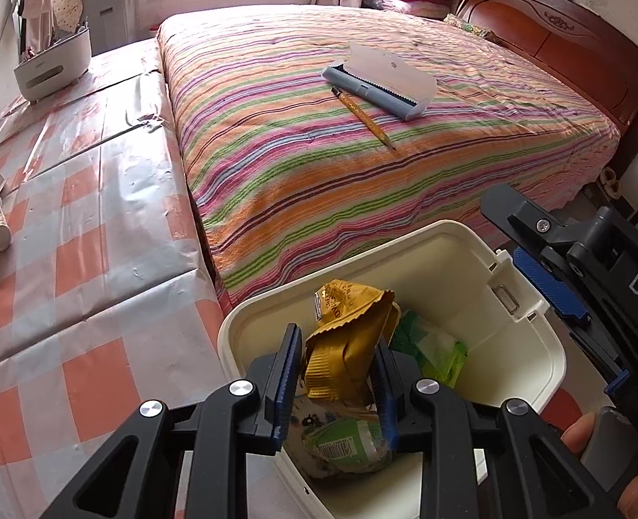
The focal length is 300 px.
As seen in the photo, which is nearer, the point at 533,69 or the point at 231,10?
the point at 231,10

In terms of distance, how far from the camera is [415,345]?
280 millimetres

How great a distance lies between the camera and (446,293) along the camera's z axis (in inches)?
10.65

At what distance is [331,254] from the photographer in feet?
0.972

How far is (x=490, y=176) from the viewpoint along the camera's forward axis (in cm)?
40.8

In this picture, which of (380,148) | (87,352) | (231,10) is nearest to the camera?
(87,352)

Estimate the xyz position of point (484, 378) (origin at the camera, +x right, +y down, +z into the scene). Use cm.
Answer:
(16.0, 11.7, 24.3)

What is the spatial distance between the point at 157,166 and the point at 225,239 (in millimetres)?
108

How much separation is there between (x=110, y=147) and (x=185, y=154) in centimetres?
10.0

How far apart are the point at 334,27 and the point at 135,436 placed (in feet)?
3.171

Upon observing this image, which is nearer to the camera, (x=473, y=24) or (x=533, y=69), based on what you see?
(x=533, y=69)

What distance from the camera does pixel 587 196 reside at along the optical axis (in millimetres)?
1185

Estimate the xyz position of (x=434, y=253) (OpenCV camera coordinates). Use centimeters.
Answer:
(9.9, -0.5, 24.4)

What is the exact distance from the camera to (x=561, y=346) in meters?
0.172

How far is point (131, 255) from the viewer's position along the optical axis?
0.636 ft

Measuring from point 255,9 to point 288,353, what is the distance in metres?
1.318

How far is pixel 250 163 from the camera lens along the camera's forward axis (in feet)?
0.890

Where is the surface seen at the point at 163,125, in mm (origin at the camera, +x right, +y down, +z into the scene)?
(-193, -164, 308)

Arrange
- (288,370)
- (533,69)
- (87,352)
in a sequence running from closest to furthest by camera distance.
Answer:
(288,370) < (87,352) < (533,69)

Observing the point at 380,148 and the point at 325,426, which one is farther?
the point at 380,148

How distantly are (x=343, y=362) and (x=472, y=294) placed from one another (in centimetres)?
20.2

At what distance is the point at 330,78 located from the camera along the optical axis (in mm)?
365

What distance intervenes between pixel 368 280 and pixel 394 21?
4.405ft
